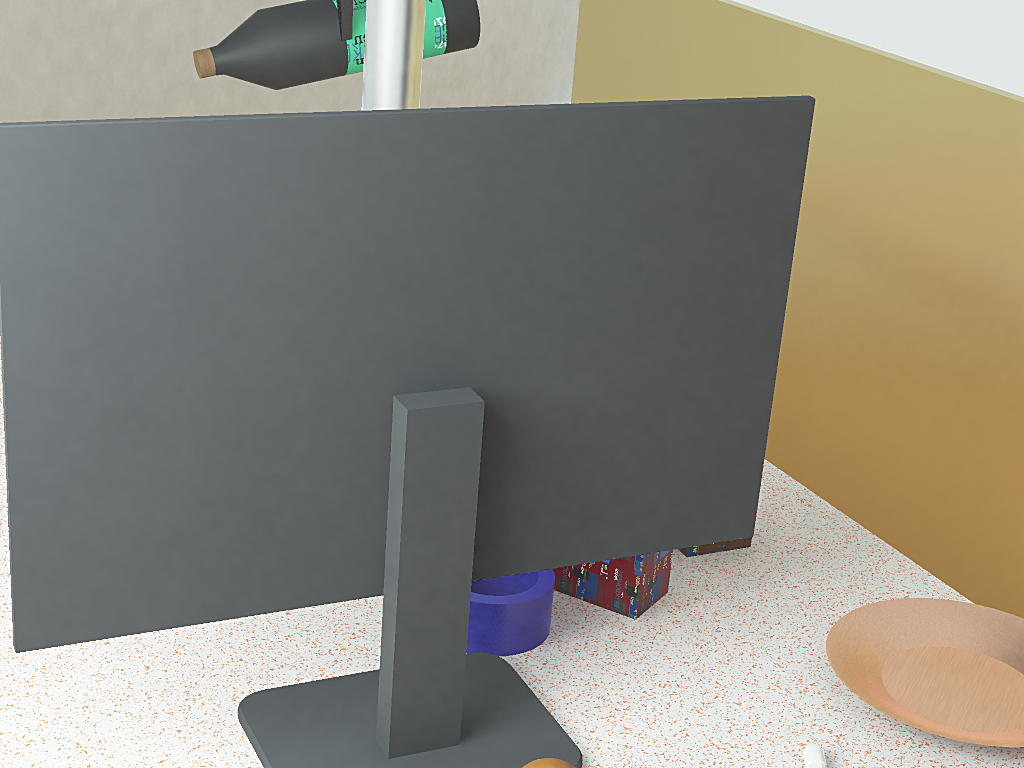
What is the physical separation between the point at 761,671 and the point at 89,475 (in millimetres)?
588

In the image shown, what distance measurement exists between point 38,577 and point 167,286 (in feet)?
0.671

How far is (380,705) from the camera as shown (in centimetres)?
122.6

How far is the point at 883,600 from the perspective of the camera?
1.513m

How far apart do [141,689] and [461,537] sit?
11.85 inches

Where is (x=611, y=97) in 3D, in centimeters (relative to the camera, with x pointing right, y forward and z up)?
(14.9, 258.5, 43.0)

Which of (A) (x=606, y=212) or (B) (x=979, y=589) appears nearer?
(A) (x=606, y=212)

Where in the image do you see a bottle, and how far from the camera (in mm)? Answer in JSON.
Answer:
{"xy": [318, 44], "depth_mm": 1849}

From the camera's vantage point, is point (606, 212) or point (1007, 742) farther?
point (1007, 742)

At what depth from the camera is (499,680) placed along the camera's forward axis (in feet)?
4.358

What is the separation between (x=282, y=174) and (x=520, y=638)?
490mm

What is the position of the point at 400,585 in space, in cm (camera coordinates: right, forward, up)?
(-7.6, 117.0, -13.7)

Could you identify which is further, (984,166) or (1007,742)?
(984,166)

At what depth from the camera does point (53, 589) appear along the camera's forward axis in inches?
42.94

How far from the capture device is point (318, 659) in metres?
1.356

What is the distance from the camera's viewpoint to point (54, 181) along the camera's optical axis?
99.3cm

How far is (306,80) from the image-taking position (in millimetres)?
1876

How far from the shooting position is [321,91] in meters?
5.459
